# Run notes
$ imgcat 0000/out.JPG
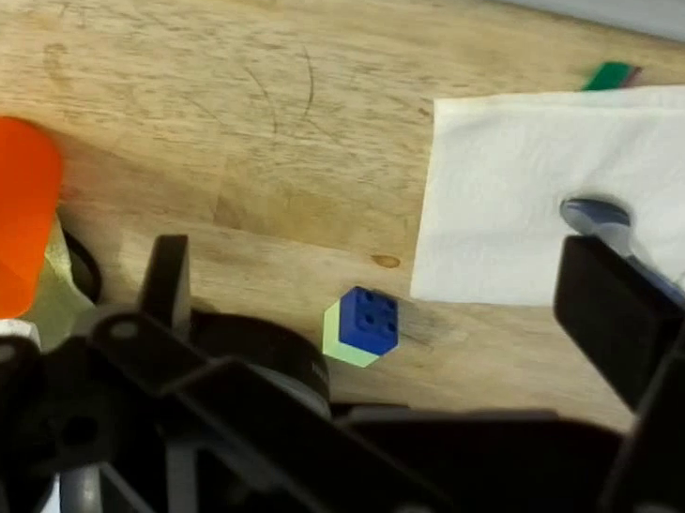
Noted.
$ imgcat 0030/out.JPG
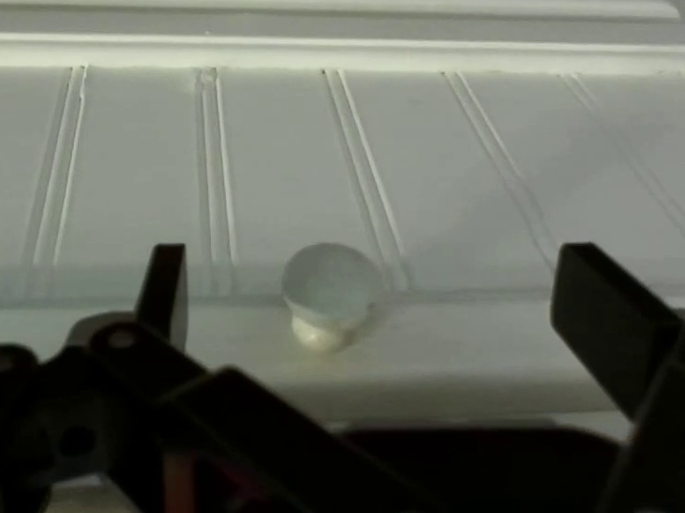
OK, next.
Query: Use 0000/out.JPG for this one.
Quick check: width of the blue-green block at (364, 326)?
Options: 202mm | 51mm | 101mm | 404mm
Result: 51mm
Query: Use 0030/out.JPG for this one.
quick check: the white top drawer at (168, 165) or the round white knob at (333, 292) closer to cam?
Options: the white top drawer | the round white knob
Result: the round white knob
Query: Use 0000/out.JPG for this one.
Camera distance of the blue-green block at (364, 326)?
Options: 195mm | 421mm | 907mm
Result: 421mm
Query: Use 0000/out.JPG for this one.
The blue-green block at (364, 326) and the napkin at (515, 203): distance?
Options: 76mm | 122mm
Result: 122mm
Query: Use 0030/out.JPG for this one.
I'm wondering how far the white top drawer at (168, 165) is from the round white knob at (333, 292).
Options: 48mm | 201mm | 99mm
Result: 99mm
